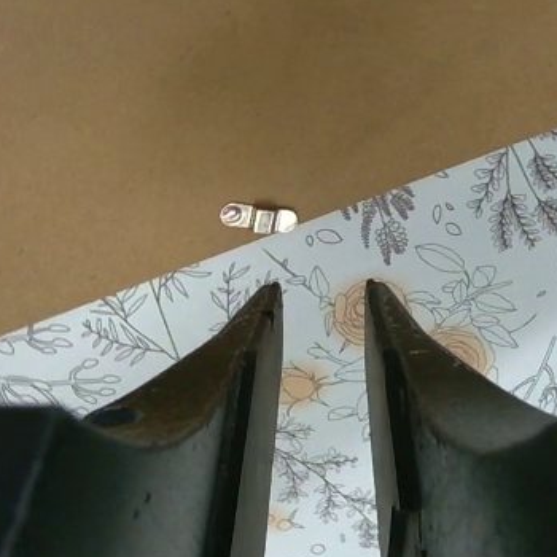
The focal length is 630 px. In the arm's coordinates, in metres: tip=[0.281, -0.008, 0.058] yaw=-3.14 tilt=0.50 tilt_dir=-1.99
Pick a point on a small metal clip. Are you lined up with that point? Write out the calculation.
Small metal clip: at (236, 215)
Spot straight below the gripper: (288, 224)
Gap right in the picture ≈ -0.016 m
Gap up in the picture ≈ 0.004 m
Picture right, in the arm's axes = (cos(yaw), sin(yaw)) = (cos(-3.14), sin(-3.14)) = (-1.000, -0.002)
Picture up, in the arm's axes = (-sin(yaw), cos(yaw)) = (0.002, -1.000)
Move = gap right * picture right + gap up * picture up = -0.016 * (-1.000, -0.002) + 0.004 * (0.002, -1.000) = (0.016, -0.004) m
Target = tip + move = (0.281, -0.008) + (0.016, -0.004) = (0.297, -0.012) m
Distance to move = sqrt(0.016^2 + (-0.004)^2) = 0.016 m
Lined up (within 0.02 m)? 0.016 < 0.02, so yes
